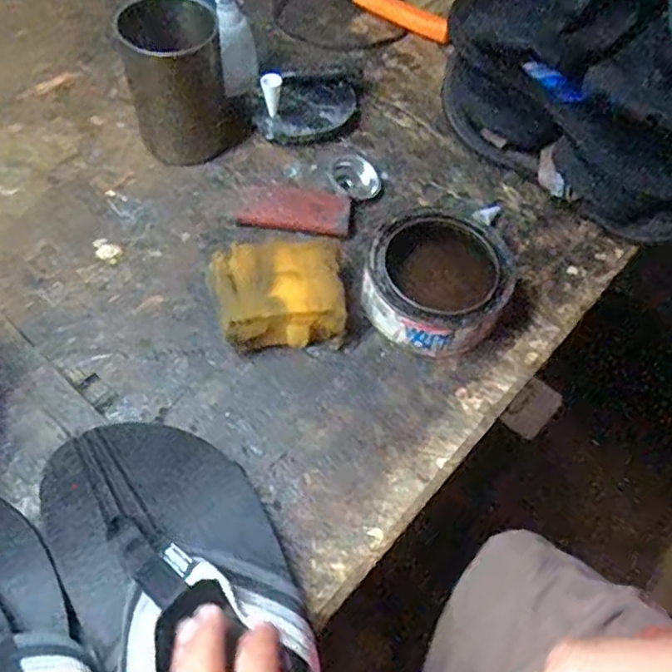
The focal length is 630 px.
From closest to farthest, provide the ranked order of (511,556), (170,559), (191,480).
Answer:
(170,559) < (191,480) < (511,556)

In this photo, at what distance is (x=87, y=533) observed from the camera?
1.160 feet

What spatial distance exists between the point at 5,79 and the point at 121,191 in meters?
0.189

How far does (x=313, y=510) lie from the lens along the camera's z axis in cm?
40.2

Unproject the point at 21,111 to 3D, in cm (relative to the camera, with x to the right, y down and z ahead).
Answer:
(-28.5, -20.3, 57.6)

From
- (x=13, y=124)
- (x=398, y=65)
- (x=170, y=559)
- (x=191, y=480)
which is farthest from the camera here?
(x=398, y=65)

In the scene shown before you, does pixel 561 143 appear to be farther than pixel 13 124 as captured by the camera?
No

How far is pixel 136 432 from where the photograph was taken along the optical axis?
374mm

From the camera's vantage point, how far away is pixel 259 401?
17.31 inches

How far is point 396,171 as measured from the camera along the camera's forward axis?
563mm

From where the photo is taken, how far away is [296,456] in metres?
0.420

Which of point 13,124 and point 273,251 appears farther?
point 13,124

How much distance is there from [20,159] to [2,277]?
0.436ft

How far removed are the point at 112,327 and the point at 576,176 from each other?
38.5 centimetres

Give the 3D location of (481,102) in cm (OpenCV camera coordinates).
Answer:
(12.4, -19.9, 54.1)

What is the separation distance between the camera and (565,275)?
51.7cm

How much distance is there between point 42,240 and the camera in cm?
49.6

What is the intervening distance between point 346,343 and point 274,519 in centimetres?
13.7

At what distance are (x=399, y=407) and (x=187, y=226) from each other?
227mm

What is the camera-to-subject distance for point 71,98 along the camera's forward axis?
585 millimetres

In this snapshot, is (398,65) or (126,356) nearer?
(126,356)

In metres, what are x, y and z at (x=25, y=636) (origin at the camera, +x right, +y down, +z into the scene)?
(-0.158, 0.153, 0.323)

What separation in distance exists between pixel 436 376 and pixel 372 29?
1.342 feet
